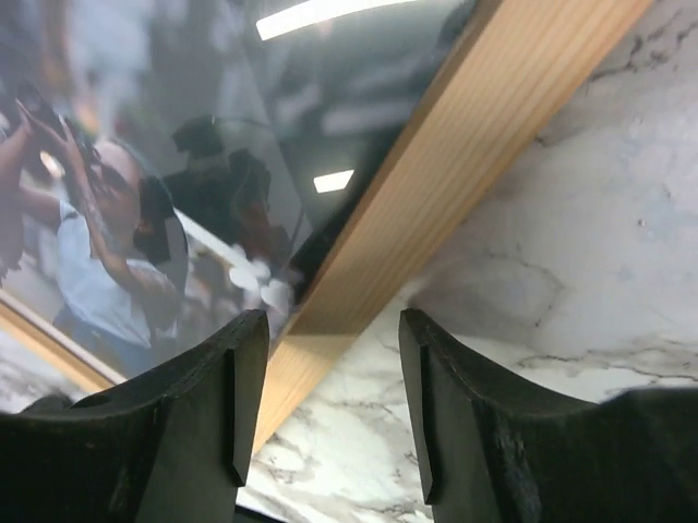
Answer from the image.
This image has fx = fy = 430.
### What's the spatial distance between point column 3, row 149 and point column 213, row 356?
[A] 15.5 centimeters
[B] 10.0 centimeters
A

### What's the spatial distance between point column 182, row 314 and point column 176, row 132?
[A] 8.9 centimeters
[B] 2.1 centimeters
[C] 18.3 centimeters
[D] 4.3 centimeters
A

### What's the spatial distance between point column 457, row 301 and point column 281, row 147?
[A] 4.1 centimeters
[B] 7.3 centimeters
B

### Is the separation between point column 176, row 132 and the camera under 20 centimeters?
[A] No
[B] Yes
B

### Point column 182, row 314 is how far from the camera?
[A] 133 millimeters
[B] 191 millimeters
B

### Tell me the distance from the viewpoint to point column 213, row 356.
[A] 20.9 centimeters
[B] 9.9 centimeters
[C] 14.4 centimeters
B

